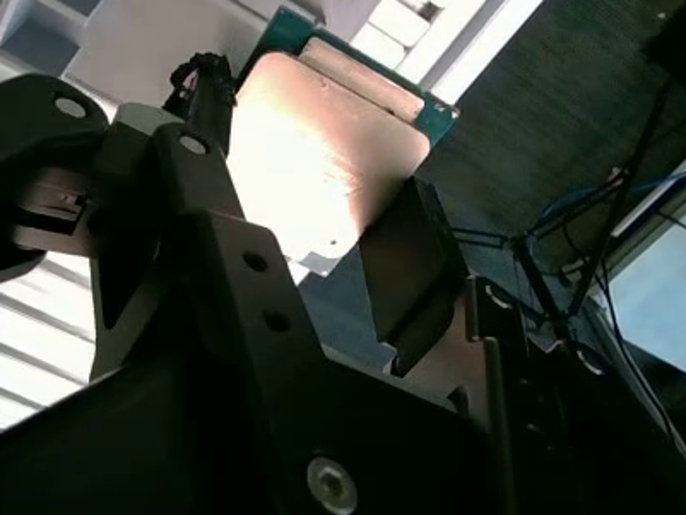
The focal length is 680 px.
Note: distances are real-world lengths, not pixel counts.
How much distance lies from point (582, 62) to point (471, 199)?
33.4 centimetres

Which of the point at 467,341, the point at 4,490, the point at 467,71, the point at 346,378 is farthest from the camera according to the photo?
the point at 467,71

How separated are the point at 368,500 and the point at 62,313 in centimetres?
38.3

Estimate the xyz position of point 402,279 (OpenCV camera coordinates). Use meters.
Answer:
(0.012, 0.004, 0.143)

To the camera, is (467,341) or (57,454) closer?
(57,454)

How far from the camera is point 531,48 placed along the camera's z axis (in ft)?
3.98

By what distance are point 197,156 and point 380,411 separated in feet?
0.16

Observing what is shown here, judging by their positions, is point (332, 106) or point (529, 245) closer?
point (332, 106)

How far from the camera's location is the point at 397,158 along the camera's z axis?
0.15 meters

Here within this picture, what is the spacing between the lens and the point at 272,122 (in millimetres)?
141

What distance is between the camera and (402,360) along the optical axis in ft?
0.44

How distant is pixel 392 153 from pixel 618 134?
1.32m

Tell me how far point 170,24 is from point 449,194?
1134 mm

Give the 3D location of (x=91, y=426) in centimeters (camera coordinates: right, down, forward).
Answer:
(-2.5, 1.7, 6.7)

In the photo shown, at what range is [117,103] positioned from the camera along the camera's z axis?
1.074ft

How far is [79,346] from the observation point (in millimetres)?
427

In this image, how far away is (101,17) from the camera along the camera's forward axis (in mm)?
294

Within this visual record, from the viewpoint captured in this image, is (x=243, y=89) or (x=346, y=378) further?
(x=243, y=89)

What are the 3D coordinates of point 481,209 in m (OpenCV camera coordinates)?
(0.280, -0.101, 1.428)

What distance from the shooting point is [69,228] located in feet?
0.34

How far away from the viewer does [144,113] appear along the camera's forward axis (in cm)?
12.0

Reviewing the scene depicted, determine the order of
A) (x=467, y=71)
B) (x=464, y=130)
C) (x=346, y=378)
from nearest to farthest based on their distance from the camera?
(x=346, y=378) → (x=467, y=71) → (x=464, y=130)
